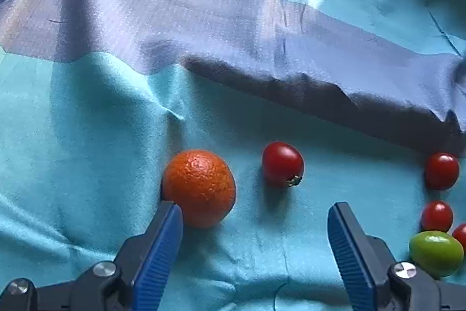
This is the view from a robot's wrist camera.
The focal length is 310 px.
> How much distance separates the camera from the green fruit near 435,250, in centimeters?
17.9cm
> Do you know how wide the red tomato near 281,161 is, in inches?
1.0in
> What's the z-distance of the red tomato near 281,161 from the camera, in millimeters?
188mm
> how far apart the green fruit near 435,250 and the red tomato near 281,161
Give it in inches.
4.9in
